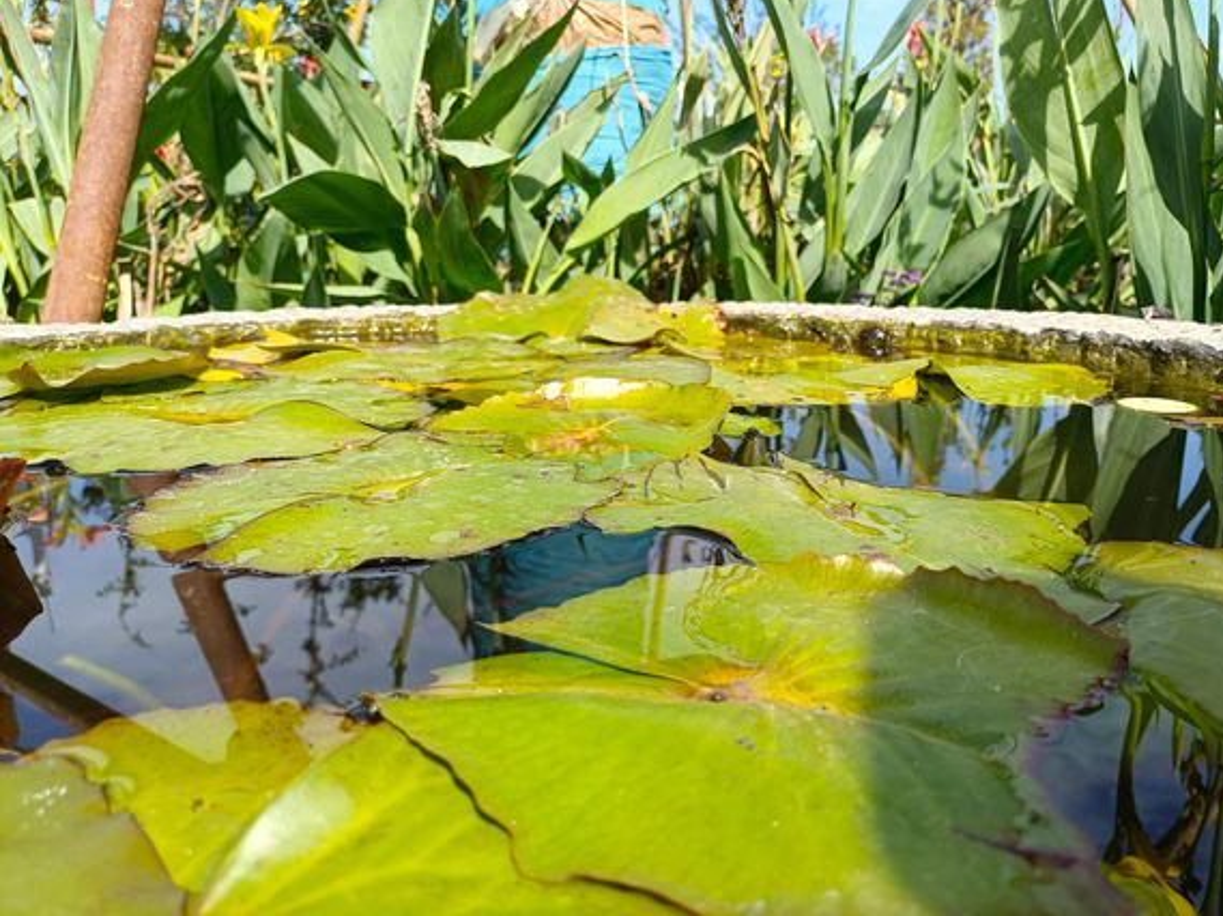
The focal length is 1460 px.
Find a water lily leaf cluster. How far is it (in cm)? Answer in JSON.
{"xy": [366, 506], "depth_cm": 66.5}
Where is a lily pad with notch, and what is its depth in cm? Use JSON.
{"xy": [856, 523], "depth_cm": 66.1}
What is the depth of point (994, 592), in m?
0.554
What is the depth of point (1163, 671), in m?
0.542
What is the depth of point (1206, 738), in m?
0.515
